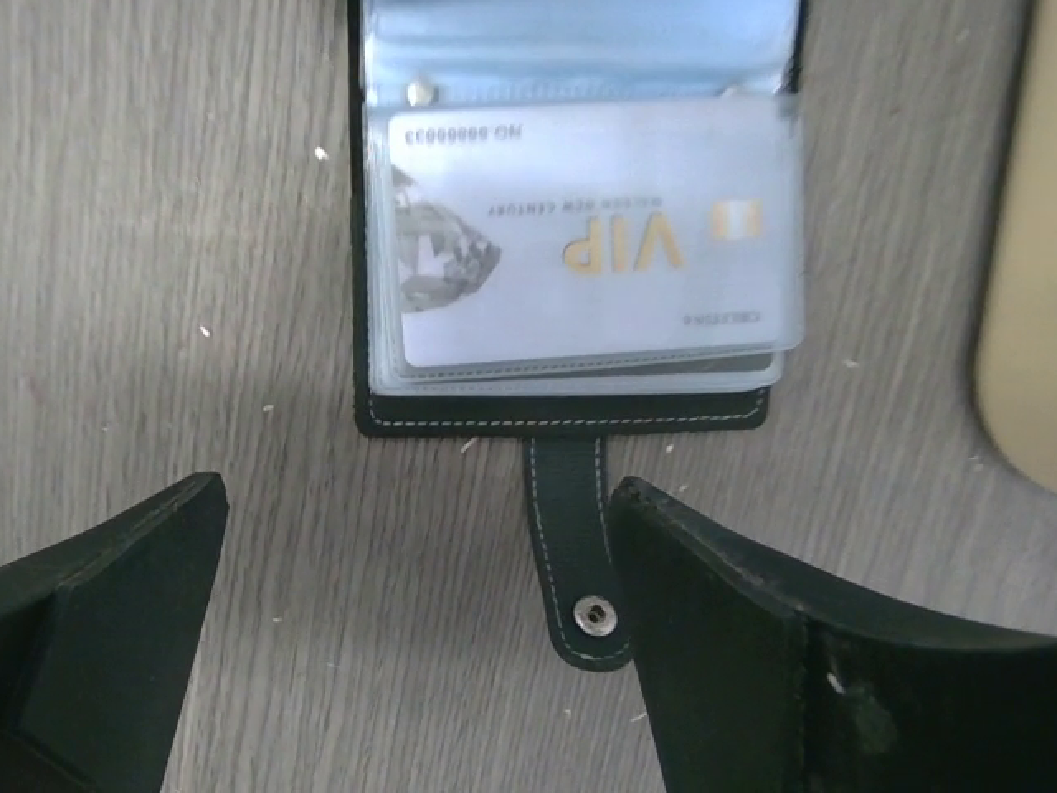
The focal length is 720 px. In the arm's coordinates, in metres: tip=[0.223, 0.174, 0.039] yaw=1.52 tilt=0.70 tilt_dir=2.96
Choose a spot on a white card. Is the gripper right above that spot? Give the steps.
White card: at (595, 232)
Going straight down, the gripper lands at: (398, 456)
Error right in the picture ≈ 0.042 m
Error up in the picture ≈ 0.054 m
Picture right, in the arm's axes = (cos(yaw), sin(yaw)) = (cos(1.52), sin(1.52)) = (0.051, 0.999)
Picture up, in the arm's axes = (-sin(yaw), cos(yaw)) = (-0.999, 0.051)
Move = error right · picture right + error up · picture up = 0.042 · (0.051, 0.999) + 0.054 · (-0.999, 0.051) = (-0.052, 0.045) m
Target = tip + move = (0.223, 0.174) + (-0.052, 0.045) = (0.171, 0.219) m
Distance to move = √((-0.052)² + 0.045²) = 0.069 m
Lined up (within 0.02 m)? 0.069 ≥ 0.02, so no
